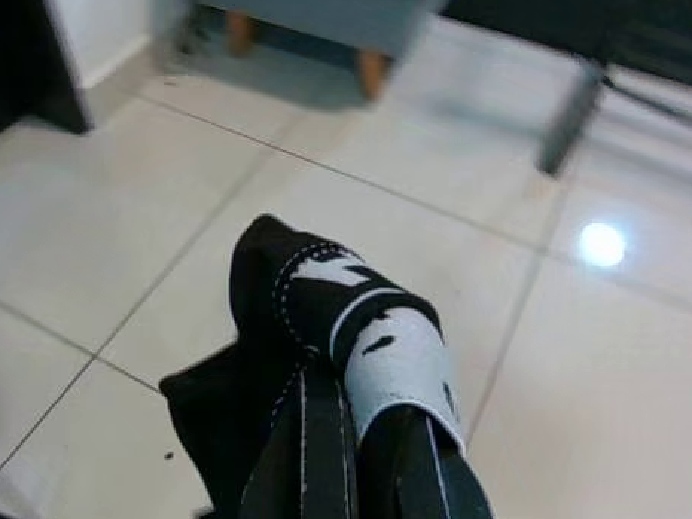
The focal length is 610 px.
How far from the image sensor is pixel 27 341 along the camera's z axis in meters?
0.909

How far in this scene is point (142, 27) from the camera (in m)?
1.209

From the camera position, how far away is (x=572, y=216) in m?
1.171

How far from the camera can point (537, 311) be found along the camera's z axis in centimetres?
103.6

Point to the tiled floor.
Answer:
[98,201]

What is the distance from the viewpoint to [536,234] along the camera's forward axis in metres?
1.135

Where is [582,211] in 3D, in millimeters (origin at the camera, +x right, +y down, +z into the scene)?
(445, -89, 1179)

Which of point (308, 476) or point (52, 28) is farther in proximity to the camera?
point (52, 28)

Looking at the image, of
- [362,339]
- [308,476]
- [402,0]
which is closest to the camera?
[308,476]

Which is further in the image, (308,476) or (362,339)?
(362,339)

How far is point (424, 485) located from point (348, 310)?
0.123 feet

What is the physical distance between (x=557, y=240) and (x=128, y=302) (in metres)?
0.759

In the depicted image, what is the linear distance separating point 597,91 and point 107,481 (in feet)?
3.550

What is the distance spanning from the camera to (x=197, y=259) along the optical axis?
40.46 inches

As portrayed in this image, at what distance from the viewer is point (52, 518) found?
0.772 metres

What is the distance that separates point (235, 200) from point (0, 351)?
0.463m

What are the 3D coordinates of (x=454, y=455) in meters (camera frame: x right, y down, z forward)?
(0.013, 0.024, 0.074)

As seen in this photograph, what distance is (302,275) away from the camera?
0.122 meters
